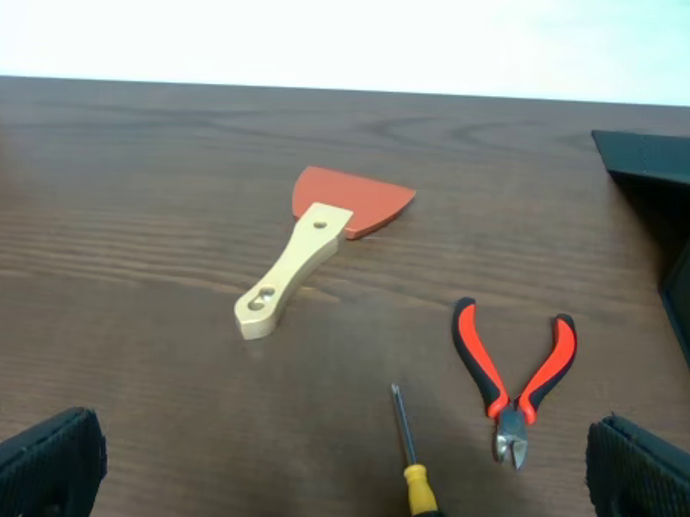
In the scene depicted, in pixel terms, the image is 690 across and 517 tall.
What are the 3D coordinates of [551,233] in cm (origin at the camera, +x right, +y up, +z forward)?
(16.0, 2.0, 38.3)

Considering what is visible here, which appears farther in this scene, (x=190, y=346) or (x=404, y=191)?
(x=404, y=191)

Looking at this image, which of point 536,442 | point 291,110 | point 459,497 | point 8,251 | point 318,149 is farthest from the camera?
point 291,110

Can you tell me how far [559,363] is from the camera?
0.28 meters

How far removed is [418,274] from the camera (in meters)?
0.35

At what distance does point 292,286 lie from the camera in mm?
329

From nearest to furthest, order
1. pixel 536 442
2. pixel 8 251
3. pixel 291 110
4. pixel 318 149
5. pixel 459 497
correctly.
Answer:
1. pixel 459 497
2. pixel 536 442
3. pixel 8 251
4. pixel 318 149
5. pixel 291 110

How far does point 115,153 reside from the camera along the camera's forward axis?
0.48 m

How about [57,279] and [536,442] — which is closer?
[536,442]

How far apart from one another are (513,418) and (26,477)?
0.23m

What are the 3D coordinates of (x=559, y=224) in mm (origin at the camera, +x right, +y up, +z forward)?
(169, 27, 392)

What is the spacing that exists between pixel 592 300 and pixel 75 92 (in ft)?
1.99

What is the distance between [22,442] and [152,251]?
0.31 meters

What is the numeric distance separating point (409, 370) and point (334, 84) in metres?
0.42

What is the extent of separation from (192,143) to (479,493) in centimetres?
41.3

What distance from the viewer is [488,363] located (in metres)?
0.28

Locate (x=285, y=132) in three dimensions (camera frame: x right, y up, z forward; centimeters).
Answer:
(-6.2, 13.0, 51.6)

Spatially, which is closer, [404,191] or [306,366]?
[306,366]

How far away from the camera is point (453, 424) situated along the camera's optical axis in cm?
25.9

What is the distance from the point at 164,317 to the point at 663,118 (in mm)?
545

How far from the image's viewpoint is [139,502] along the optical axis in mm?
229

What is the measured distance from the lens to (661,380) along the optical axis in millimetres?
279

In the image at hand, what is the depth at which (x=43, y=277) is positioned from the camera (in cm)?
34.8
